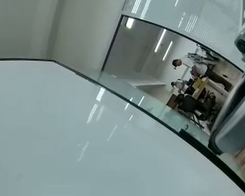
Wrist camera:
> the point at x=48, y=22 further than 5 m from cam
No.
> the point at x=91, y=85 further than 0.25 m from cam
Yes.
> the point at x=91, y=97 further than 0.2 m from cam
Yes.
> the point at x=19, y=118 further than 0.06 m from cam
Yes.
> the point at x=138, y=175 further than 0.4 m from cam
No.
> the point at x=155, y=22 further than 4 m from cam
No.
